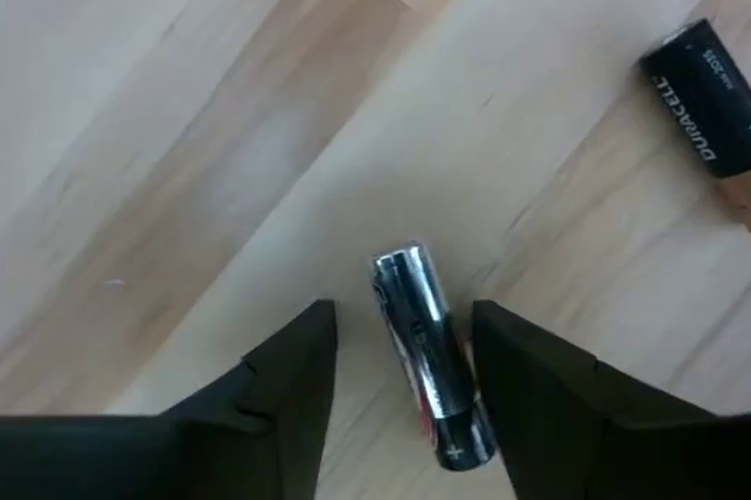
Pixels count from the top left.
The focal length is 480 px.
> Length of the silvery battery (longest side)? Report lengths in centimetres.
4.6
> Please tell me the depth of the silvery battery as seen from the camera. Report lengths in centimetres.
8.9
> Can I get the width of the silvery battery? Report lengths in centimetres.
1.1
